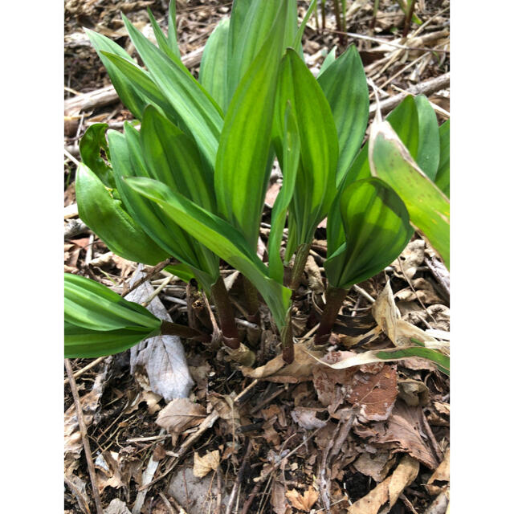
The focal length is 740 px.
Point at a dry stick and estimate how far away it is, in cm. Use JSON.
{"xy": [83, 434], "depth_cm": 62.1}
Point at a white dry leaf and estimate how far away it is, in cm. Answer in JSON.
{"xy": [160, 351], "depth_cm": 66.9}
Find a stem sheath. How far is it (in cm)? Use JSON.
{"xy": [329, 313], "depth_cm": 61.3}
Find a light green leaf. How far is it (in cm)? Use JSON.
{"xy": [218, 242], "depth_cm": 47.9}
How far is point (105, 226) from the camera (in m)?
0.56
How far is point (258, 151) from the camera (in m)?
0.50
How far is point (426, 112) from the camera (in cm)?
54.4
